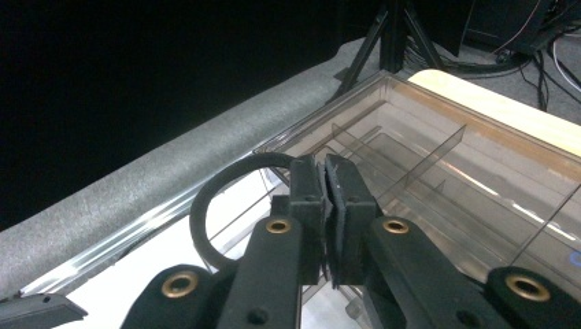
Operator: How far is the padded grey rail @ (137, 185) from me, looking through this camera? A rough figure will do. Use a full sentence.
Robot: The depth of the padded grey rail @ (137, 185) is 1230 millimeters.
Operator: need distance the padded grey rail @ (137, 185) to the surface at (115, 26)
A rough figure will do. Use a full sentence.
Robot: Measured point to point, the padded grey rail @ (137, 185) and the surface at (115, 26) are 627 millimeters apart.
Operator: What's the camera depth reading for the surface at (95, 93)? A rough figure will do. Use a full sentence.
Robot: The surface at (95, 93) appears at a camera distance of 930 millimeters.
Operator: Determine the distance from the surface at (291, 218) to the surface at (502, 147). A rough figure will do. Use a full sentence.
Robot: Between the surface at (291, 218) and the surface at (502, 147), the distance is 178 millimeters.
Operator: Find the distance between the surface at (291, 218) and the camera. A rough figure will do. Use a full sentence.
Robot: The distance between the lens and the surface at (291, 218) is 75 millimeters.
